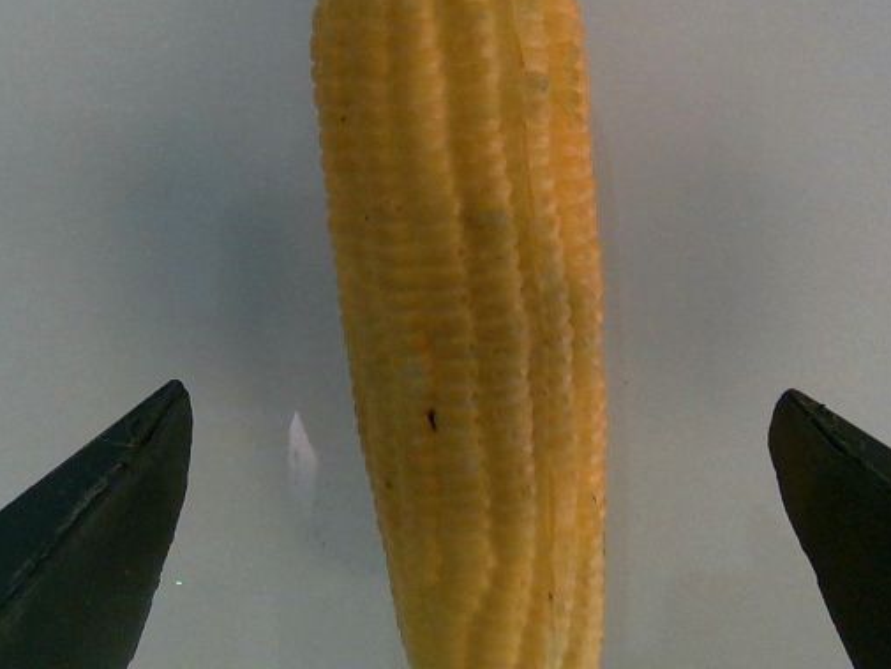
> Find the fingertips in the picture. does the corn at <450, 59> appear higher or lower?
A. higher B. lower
A. higher
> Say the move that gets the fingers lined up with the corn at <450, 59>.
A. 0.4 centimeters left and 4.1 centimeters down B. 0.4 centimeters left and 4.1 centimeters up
B. 0.4 centimeters left and 4.1 centimeters up
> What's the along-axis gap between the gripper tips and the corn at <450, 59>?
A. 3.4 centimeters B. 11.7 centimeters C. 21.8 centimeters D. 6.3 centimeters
A. 3.4 centimeters
